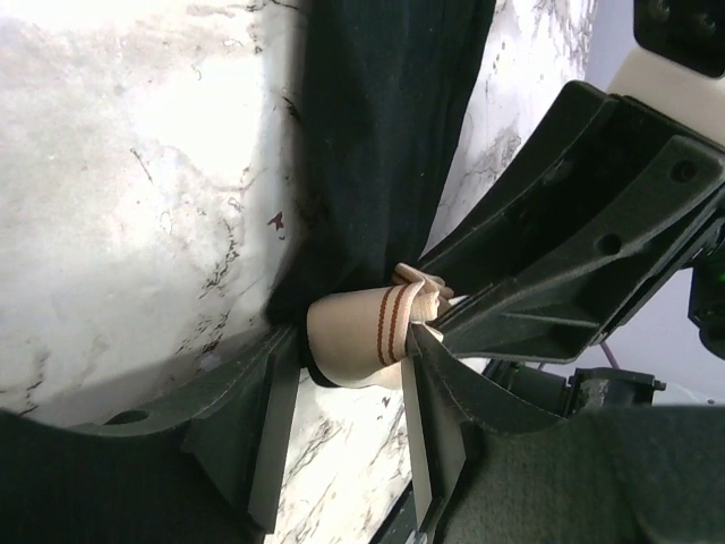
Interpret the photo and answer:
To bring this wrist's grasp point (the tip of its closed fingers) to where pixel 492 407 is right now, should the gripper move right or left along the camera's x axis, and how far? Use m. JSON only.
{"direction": "right", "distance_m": 0.029}

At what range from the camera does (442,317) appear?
0.546 feet

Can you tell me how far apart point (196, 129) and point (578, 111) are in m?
0.147

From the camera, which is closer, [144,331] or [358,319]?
[144,331]

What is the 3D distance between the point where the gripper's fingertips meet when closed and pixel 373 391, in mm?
84

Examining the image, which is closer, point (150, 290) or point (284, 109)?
point (150, 290)

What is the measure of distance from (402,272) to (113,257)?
0.333 ft

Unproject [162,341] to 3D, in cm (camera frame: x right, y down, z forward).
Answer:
(-5.1, 1.6, 11.1)

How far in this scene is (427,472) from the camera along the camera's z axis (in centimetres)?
7.8

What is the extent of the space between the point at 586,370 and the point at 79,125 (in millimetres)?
481

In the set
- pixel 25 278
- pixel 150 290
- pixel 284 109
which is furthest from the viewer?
pixel 284 109

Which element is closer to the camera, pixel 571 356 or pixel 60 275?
pixel 60 275

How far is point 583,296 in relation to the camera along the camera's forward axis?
18.6 centimetres

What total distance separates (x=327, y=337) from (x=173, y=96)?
0.081 metres

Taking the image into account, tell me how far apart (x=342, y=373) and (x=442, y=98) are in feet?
0.431

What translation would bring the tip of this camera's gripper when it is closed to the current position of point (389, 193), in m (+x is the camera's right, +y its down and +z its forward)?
(0.015, -0.050, 0.018)

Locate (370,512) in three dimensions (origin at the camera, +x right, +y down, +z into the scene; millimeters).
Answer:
(3, 136, 256)

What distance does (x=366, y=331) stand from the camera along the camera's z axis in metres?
0.137

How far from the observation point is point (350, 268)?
0.498ft

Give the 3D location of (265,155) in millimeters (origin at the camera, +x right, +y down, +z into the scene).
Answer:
(-29, -35, 127)

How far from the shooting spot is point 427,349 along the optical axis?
11.4 centimetres

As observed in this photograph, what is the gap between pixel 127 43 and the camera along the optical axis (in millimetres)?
89

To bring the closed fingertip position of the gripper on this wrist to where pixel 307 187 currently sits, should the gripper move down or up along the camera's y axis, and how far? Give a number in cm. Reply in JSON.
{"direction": "up", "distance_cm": 4.8}

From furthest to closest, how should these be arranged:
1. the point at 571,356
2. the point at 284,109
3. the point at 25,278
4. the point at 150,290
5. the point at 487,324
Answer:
the point at 571,356
the point at 487,324
the point at 284,109
the point at 150,290
the point at 25,278

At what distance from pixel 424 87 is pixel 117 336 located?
150mm

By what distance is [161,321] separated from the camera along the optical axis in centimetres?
10.9

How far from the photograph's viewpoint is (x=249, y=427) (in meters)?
0.085
